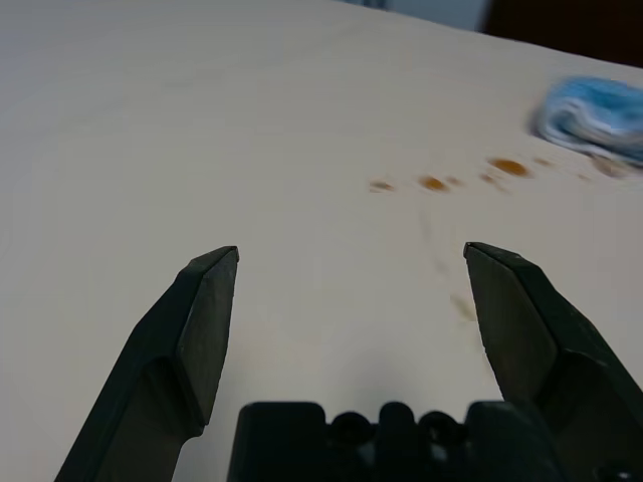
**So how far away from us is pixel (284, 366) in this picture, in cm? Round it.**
Pixel (284, 366) sits about 18 cm away.

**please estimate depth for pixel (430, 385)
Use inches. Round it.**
That's 7 in.

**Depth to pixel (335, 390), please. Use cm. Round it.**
Close to 17 cm.

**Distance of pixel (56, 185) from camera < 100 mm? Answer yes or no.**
No

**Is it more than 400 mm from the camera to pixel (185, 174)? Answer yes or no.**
No

